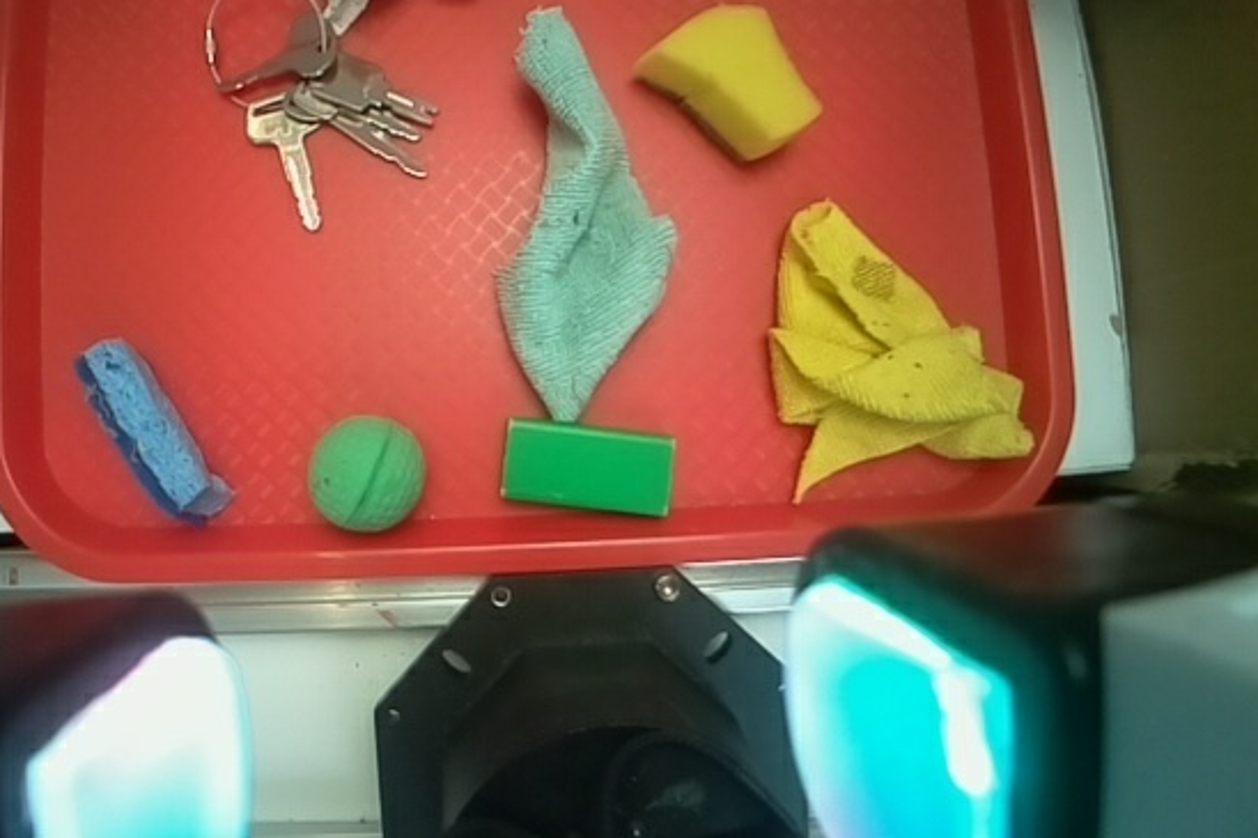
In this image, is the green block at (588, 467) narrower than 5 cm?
Yes

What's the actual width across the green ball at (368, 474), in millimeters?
39 mm

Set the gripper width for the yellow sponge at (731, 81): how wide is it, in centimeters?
My estimate is 4.0 cm.

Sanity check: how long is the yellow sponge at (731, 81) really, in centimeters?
5.6 cm.

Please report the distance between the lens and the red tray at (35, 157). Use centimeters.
28.1 cm from the camera.

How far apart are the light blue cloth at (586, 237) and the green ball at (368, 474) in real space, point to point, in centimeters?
Around 11.1 cm.

